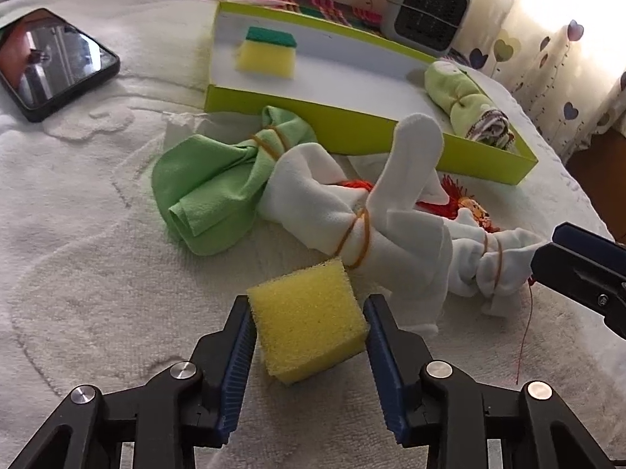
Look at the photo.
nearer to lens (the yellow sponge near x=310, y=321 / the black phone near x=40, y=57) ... the yellow sponge
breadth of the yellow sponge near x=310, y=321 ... 33 mm
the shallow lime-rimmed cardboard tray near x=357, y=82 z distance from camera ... 280 mm
